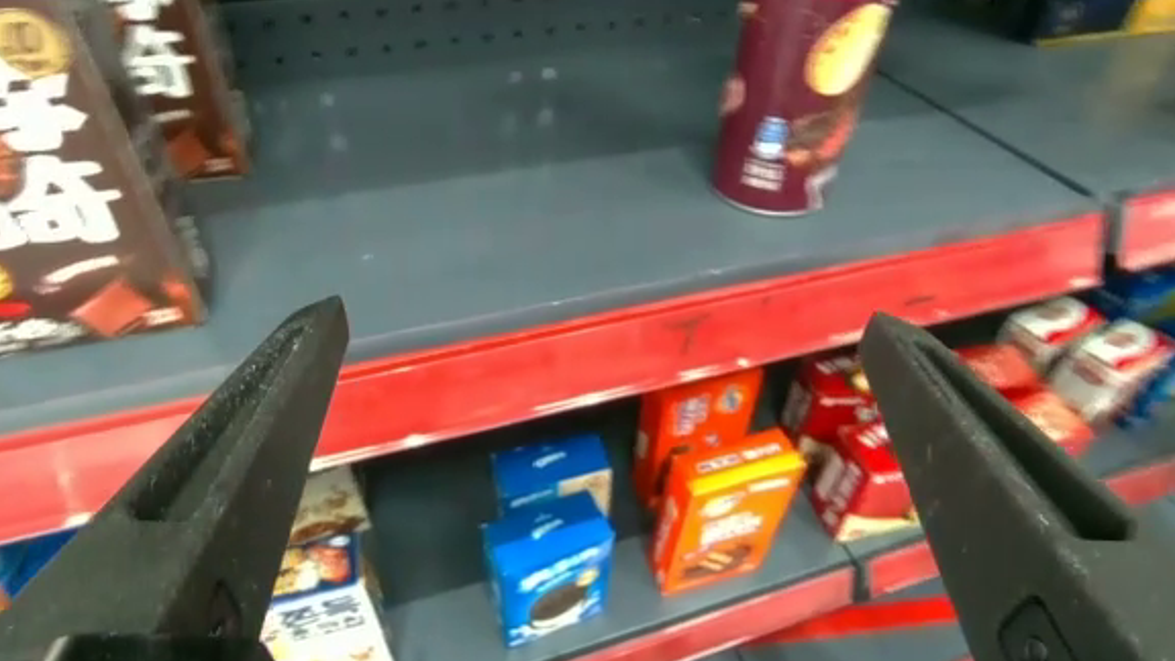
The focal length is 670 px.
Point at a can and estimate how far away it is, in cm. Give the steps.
Location: (810, 29)
Endpoints: (729, 83), (860, 107)
Apparent size = √((860 − 729)² + (107 − 83)²) = 133 px
True size ≈ 6.4 cm
Depth = focal length × true size ÷ apparent size = 670 × 6.4 ÷ 133 = 32.2 cm
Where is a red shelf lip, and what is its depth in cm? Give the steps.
Location: (1165, 213)
Endpoints: (1160, 192), (1160, 264)
Apparent size = 264 − 192 = 72 px
True size ≈ 4.6 cm
Depth = focal length × true size ÷ apparent size = 670 × 4.6 ÷ 72 = 42.8 cm
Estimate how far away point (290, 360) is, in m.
0.10
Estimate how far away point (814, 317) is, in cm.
33.7
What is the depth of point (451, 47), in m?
0.49
